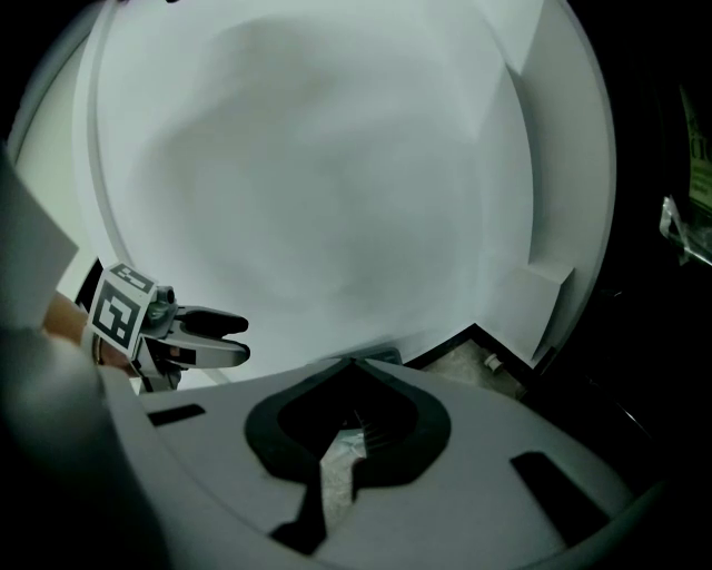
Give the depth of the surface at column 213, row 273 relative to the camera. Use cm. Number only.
29.1
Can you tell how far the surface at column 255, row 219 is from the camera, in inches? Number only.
11.1
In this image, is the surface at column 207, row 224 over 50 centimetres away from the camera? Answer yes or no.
no
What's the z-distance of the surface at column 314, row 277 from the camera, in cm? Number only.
35.3
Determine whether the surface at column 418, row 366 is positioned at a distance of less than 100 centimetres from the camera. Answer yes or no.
yes
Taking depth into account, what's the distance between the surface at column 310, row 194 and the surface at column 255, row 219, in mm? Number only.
116
